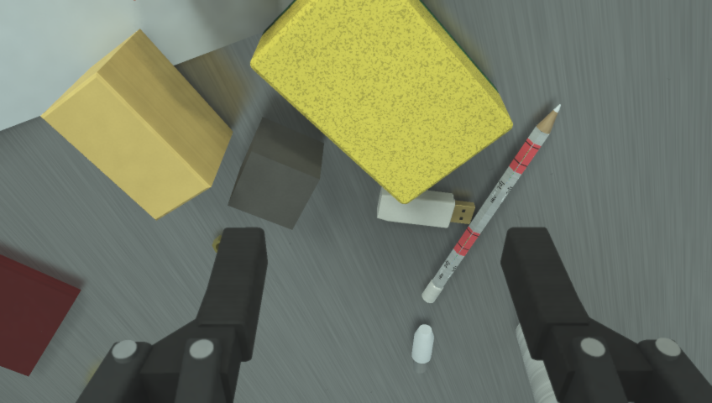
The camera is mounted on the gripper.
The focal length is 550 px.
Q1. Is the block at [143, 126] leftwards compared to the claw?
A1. Yes

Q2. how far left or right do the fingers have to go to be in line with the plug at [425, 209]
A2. Right by 3.1 cm

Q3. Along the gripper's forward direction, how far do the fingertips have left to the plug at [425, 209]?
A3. 12.5 cm

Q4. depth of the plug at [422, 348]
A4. 35.8 cm

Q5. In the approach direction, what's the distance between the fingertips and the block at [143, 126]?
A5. 8.6 cm

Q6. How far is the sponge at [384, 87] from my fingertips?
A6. 9.8 cm

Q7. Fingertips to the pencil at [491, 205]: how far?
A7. 16.4 cm

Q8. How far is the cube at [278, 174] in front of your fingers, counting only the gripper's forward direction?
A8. 10.3 cm

